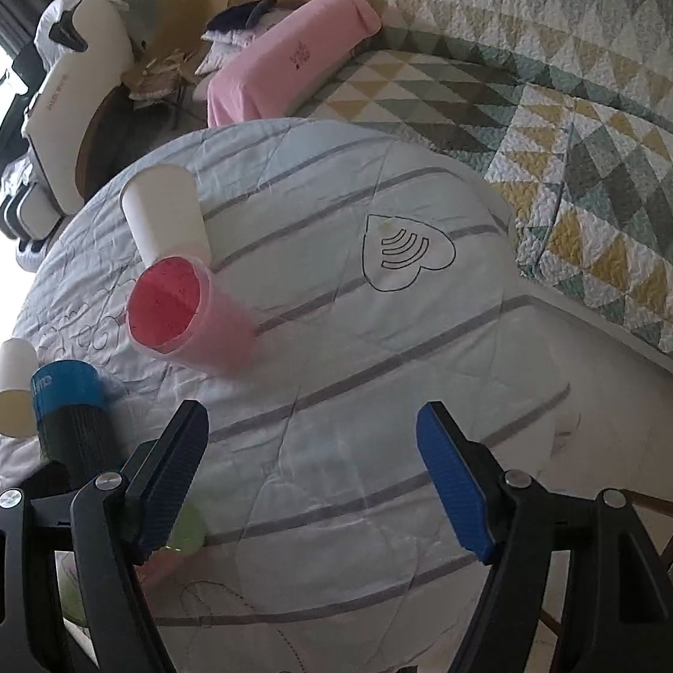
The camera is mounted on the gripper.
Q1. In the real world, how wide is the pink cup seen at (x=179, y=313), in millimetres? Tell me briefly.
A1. The pink cup seen at (x=179, y=313) measures 52 millimeters across.

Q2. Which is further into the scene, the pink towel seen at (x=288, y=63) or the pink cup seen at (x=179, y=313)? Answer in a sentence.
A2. Comparing how far the pink towel seen at (x=288, y=63) and the pink cup seen at (x=179, y=313) are from the camera, the farther is the pink towel.

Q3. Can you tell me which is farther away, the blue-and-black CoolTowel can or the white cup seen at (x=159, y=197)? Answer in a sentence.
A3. Measured from the camera, the farther of the blue-and-black CoolTowel can and the white cup seen at (x=159, y=197) is the white cup.

